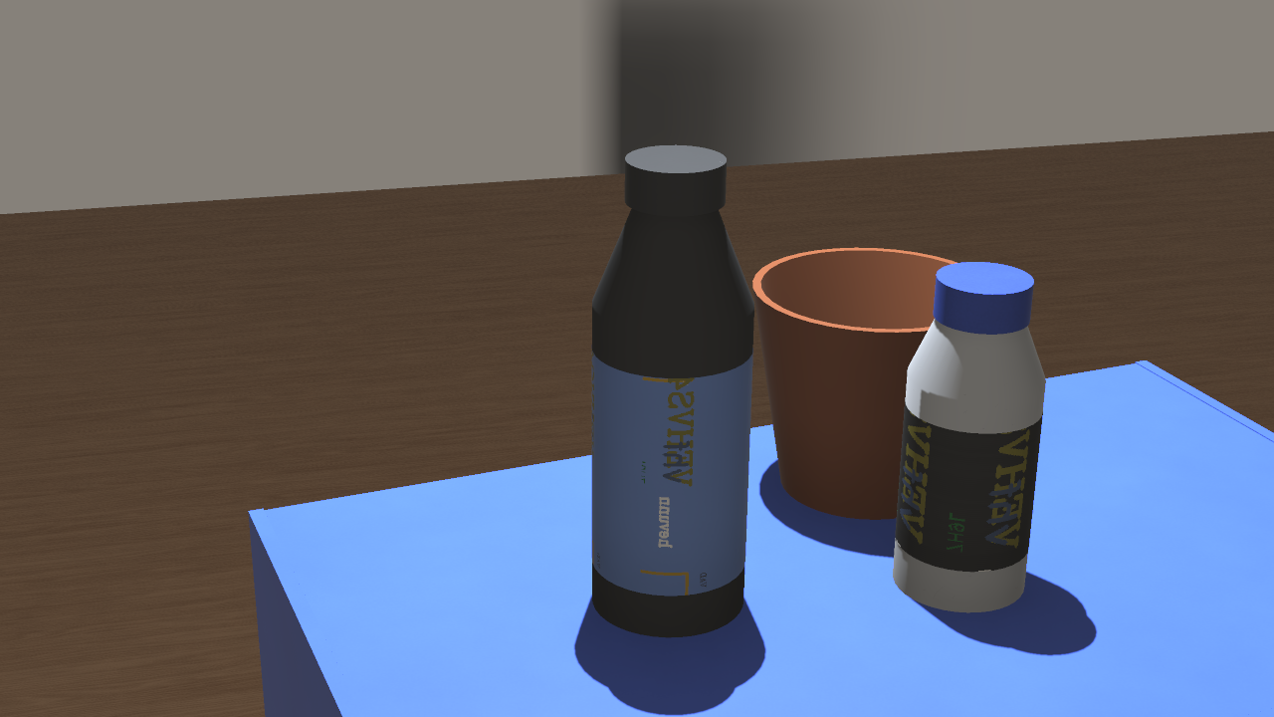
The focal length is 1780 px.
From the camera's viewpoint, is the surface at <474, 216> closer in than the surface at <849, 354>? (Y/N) N.
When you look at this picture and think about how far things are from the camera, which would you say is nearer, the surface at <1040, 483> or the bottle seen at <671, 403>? The bottle seen at <671, 403> is closer.
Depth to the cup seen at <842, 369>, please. Its depth is about 60 cm.
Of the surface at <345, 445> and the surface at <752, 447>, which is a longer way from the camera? The surface at <345, 445> lies farther out.
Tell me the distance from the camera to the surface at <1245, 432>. That's 71 cm.
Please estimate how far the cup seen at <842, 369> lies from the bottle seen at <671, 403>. Straight line: 10 cm.
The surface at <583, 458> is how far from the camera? It's roughly 68 cm from the lens.
